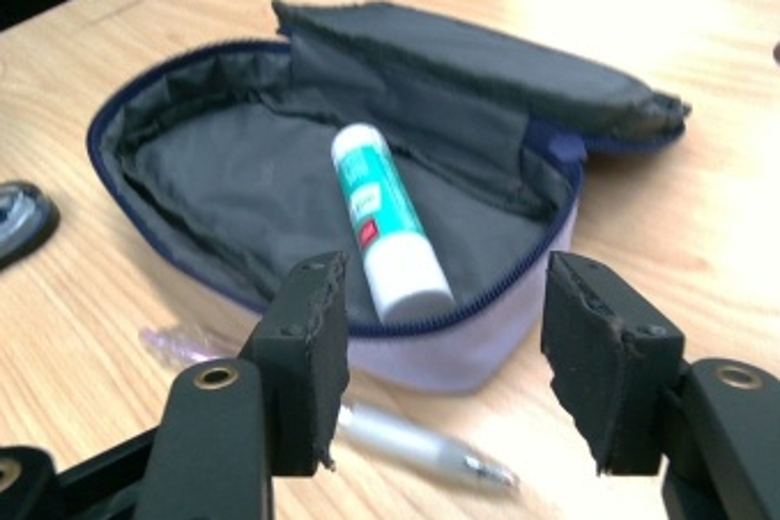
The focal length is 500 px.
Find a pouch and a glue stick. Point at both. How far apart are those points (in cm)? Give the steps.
Pouch: pixel (493, 109), depth: about 19.7 cm
Glue stick: pixel (406, 274), depth: about 16.3 cm
Offset in the image plane: about 7.3 cm
Depth offset = 19.7 - 16.3 = 3.4 cm
Total distance = sqrt(offset in the image plane^2 + depth offset^2) = sqrt(7.3^2 + 3.4^2) = 8.1 cm
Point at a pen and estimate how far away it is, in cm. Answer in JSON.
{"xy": [182, 343], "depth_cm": 19.8}
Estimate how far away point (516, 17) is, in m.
0.322
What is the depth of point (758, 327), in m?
0.169
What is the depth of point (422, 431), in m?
0.158
